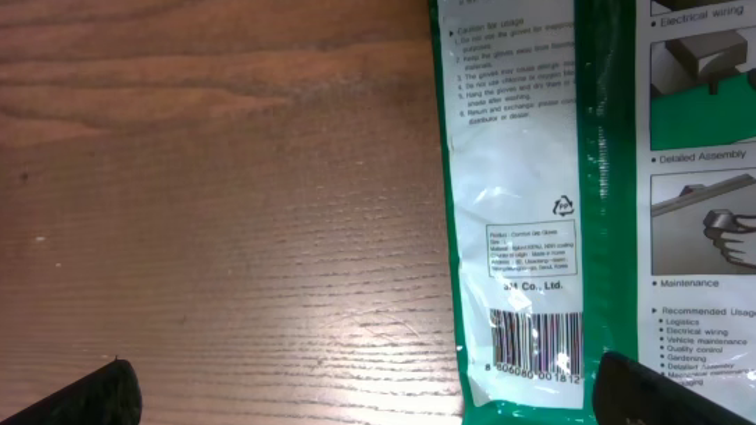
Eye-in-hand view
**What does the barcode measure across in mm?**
35mm wide.

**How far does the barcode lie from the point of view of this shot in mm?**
Somewhere near 190mm.

